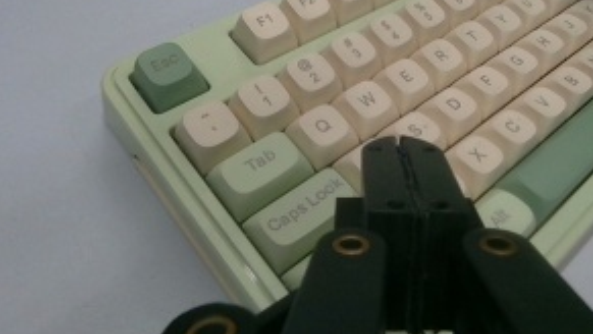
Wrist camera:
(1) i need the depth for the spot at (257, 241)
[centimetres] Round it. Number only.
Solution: 12
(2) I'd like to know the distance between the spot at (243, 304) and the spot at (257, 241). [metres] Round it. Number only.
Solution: 0.02
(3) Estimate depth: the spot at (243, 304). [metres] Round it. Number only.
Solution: 0.13
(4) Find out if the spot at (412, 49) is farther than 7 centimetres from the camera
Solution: yes
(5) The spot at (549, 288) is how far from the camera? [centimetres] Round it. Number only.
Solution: 6
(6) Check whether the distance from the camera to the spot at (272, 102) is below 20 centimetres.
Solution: yes
